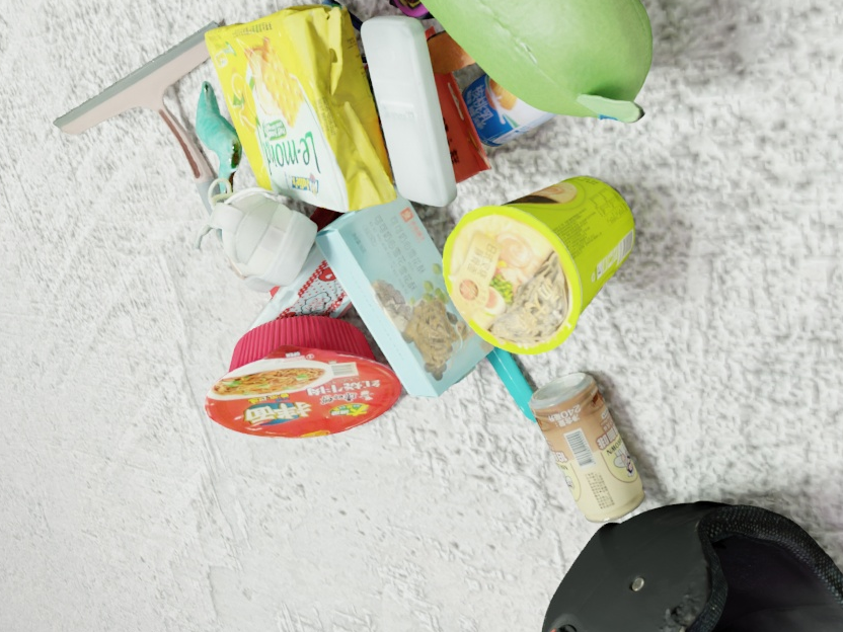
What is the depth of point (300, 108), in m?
0.74
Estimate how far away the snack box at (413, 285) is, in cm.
80.0
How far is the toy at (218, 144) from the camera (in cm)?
90.1
